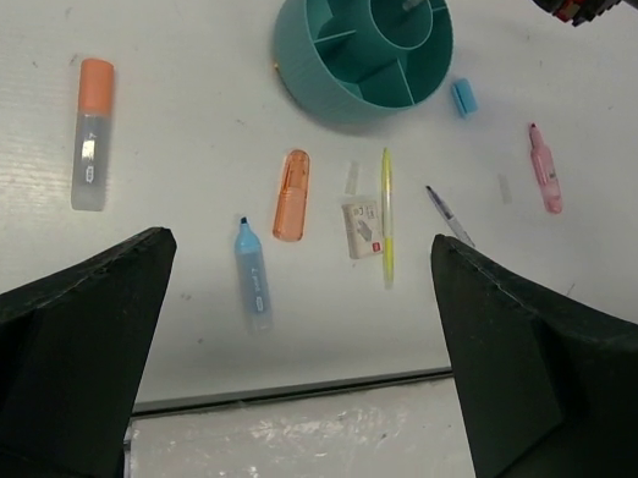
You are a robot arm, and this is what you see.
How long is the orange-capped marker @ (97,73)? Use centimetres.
It's about 11.8 centimetres long.
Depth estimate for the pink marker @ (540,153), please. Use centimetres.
Roughly 59.6 centimetres from the viewpoint.
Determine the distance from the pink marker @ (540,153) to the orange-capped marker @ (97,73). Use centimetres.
Approximately 50.4 centimetres.
